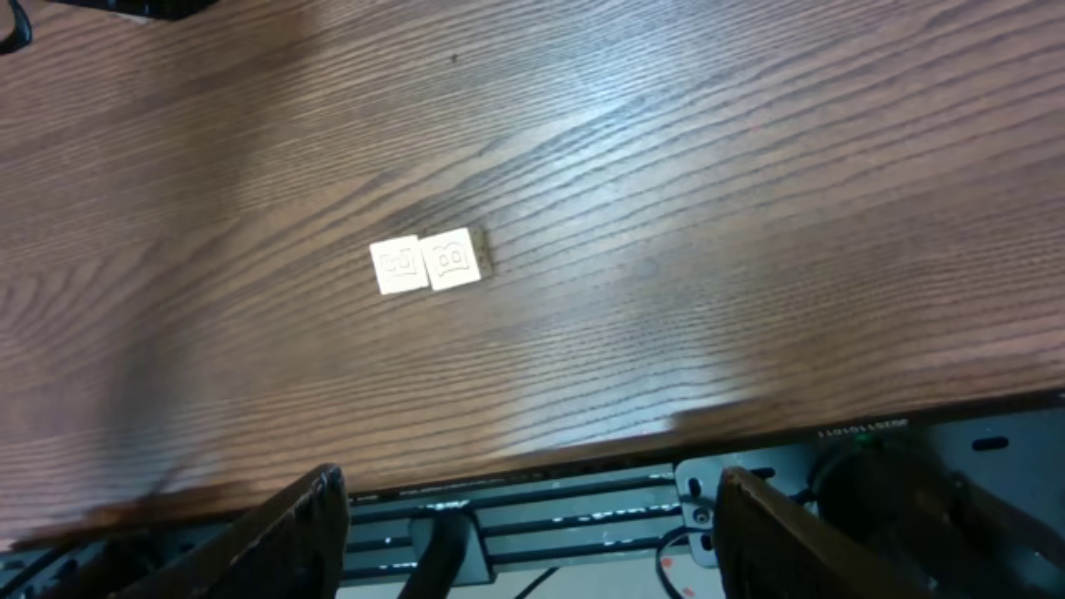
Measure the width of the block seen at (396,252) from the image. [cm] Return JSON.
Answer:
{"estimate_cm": 2.9}
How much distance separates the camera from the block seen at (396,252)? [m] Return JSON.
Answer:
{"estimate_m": 0.309}
